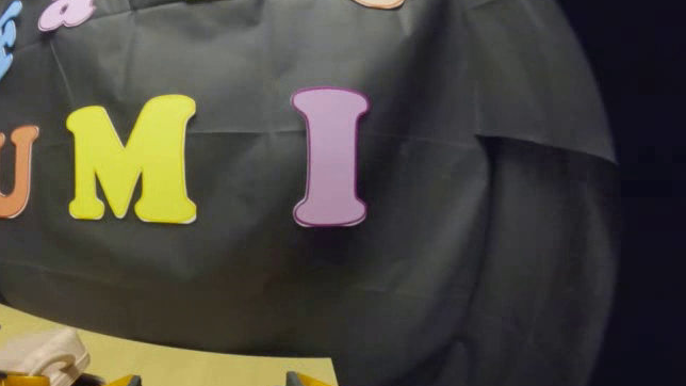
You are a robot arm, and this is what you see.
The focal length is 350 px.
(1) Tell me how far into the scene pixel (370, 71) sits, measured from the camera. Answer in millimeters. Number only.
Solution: 763
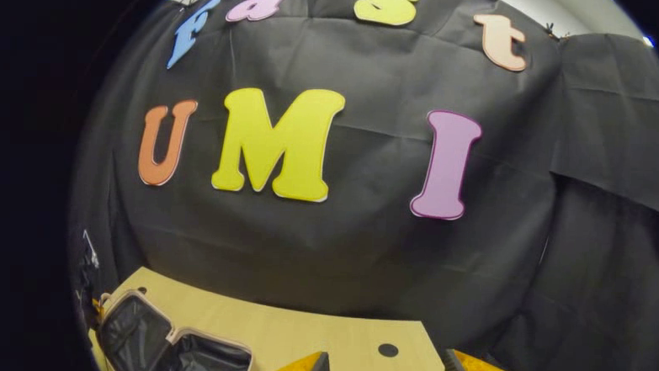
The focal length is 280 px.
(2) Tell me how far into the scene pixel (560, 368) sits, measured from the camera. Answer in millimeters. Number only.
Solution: 451
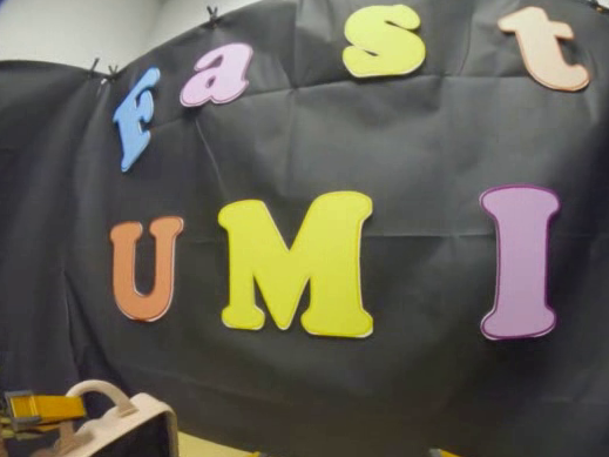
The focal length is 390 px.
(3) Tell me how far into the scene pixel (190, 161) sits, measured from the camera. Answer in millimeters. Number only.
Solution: 989
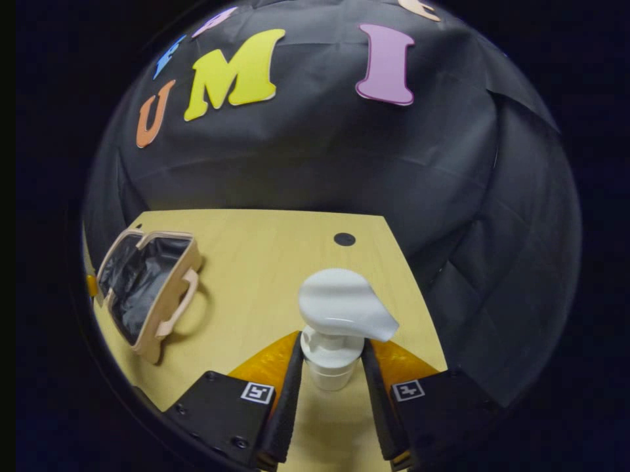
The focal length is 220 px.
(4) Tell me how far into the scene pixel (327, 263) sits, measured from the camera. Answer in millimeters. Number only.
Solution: 473
